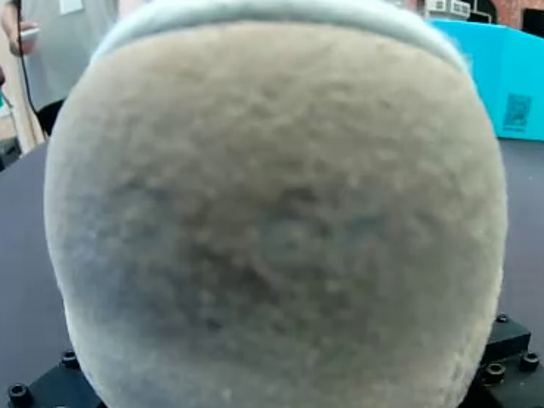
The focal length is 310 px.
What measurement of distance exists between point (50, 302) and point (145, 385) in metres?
0.150

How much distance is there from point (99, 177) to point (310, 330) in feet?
0.121

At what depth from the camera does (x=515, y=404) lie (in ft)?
0.129

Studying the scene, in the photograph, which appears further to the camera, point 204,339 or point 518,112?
point 518,112

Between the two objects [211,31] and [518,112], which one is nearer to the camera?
[211,31]

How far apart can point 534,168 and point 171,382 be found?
1.167 feet

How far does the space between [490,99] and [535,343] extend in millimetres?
313

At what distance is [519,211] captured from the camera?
18.4 centimetres

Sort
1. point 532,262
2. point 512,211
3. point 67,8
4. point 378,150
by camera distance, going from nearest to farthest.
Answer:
point 378,150
point 532,262
point 512,211
point 67,8

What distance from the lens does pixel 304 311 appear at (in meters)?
0.040

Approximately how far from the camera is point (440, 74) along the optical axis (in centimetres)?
3.9

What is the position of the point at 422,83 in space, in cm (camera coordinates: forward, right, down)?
(3.8, 2.1, -1.7)

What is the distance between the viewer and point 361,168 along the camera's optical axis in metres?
0.037

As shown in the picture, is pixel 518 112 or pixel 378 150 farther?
pixel 518 112

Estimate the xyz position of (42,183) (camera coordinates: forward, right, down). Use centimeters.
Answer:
(27.4, -25.5, -1.9)

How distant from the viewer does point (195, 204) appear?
0.039 m

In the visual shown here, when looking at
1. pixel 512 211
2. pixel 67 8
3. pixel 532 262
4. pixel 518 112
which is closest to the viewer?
pixel 532 262

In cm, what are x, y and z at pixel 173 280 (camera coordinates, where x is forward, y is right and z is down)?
(4.1, -1.4, 1.1)

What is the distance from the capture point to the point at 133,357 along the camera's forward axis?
0.044 metres

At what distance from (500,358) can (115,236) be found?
90 mm

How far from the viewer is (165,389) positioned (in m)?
0.043

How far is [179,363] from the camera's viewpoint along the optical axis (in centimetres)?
4.2

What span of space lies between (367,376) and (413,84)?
0.044 meters
